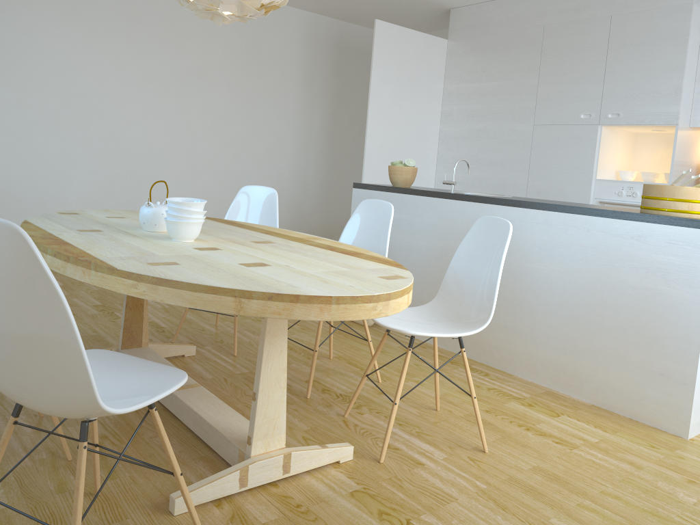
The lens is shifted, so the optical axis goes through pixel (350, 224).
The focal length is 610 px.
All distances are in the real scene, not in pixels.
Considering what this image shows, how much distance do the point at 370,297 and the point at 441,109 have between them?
4.80m

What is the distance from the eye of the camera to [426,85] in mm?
5941

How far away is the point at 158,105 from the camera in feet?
18.6

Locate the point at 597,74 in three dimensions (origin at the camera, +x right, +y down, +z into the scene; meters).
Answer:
(1.98, -1.19, 4.83)

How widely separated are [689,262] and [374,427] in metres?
1.52

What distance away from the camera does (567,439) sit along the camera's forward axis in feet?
8.25

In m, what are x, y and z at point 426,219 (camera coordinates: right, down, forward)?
(0.48, -0.03, 3.81)

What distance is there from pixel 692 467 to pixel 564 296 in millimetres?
950

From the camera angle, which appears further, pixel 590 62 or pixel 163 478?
pixel 590 62

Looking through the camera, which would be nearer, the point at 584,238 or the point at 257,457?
the point at 257,457

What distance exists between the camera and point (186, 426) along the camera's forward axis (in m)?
2.36

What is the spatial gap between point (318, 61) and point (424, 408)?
4.84m

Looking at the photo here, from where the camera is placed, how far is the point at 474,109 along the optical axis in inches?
228

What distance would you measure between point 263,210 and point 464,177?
2.77 m

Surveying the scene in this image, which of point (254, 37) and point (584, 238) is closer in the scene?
point (584, 238)

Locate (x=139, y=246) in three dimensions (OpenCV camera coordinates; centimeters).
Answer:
(-72, 8, 208)

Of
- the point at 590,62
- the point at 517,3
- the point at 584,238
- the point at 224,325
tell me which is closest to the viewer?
the point at 584,238

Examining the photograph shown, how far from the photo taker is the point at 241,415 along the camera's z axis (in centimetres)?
228

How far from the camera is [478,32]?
5.75m

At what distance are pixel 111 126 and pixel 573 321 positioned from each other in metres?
4.26

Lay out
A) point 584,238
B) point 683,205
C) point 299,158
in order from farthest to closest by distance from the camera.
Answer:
point 299,158
point 584,238
point 683,205

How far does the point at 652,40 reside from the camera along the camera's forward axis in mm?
4498

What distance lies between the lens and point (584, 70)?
16.1 ft
